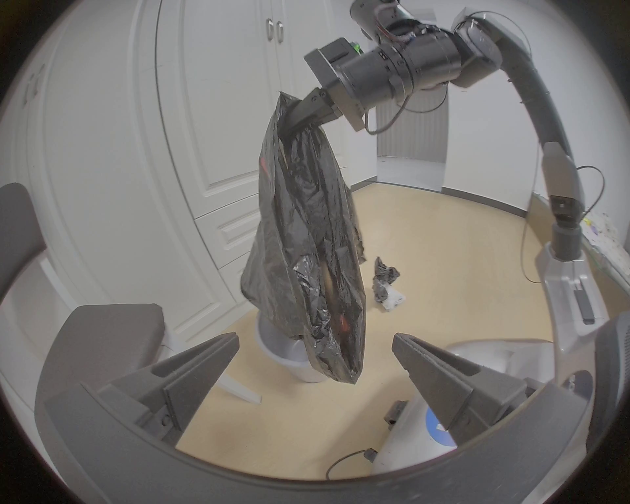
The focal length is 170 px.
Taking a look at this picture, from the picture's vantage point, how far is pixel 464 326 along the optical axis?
0.48 meters

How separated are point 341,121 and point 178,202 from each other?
0.81 meters

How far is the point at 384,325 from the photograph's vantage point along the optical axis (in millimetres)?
566

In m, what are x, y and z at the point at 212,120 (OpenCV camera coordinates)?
(-0.279, -0.365, 0.351)

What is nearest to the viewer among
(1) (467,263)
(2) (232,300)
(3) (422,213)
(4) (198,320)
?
(4) (198,320)

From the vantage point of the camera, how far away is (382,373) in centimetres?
42.8

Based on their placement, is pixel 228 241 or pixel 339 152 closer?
pixel 228 241

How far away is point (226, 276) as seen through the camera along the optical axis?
1.810ft

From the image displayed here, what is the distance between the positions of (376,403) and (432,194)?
7.174 feet

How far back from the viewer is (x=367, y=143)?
1909mm

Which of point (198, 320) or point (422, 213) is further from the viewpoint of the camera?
point (422, 213)

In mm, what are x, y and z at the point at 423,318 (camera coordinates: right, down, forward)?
(417, 249, 558)

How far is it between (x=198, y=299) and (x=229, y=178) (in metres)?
0.41

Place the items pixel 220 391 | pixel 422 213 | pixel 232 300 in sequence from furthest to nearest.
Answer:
1. pixel 422 213
2. pixel 232 300
3. pixel 220 391

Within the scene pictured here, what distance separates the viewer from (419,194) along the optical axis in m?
1.79

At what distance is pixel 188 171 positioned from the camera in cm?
36.1

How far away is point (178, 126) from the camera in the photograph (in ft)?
0.97

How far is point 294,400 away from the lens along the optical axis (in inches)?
15.51

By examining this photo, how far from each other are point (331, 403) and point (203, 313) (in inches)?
19.98

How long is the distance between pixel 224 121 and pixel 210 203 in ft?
0.80

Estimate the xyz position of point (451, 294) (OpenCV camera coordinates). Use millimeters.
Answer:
(603, 184, 608)

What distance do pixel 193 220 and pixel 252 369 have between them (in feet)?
1.66
